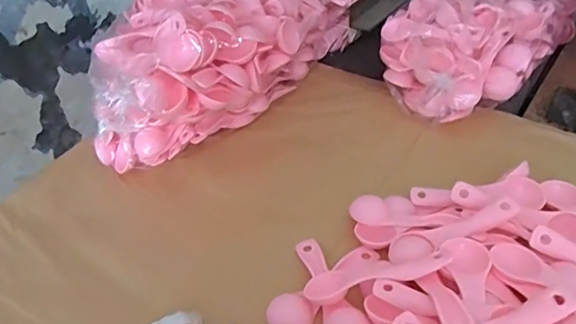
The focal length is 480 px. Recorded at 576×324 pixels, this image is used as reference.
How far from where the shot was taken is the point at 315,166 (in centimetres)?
54.7

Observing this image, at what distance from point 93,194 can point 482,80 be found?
1.440 ft

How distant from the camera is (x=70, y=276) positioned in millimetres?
434

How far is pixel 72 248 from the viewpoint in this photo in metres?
0.447

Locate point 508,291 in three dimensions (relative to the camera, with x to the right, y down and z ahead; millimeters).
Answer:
(158, 93, 364)

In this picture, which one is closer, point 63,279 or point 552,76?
point 63,279

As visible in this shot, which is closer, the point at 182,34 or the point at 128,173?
the point at 182,34

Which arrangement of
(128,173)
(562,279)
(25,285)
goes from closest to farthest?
1. (562,279)
2. (25,285)
3. (128,173)

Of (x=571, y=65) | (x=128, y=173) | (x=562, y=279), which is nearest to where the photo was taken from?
(x=562, y=279)

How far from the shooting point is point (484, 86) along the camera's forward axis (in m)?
0.548

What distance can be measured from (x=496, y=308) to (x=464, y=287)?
0.023m

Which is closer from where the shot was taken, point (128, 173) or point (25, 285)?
point (25, 285)

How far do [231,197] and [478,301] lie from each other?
0.858ft

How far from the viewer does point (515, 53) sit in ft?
1.794

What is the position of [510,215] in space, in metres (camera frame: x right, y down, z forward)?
(0.183, 0.044, 0.415)

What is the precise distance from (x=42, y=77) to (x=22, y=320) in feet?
2.459

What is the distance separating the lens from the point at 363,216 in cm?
44.2

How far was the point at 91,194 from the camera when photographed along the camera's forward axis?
0.491 meters

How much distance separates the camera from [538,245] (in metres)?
0.390

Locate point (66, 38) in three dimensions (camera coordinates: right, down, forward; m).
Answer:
(-0.490, -0.272, 1.027)

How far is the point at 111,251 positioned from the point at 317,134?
26.6 cm

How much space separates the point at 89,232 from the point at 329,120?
300 millimetres

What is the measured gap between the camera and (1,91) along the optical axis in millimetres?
952
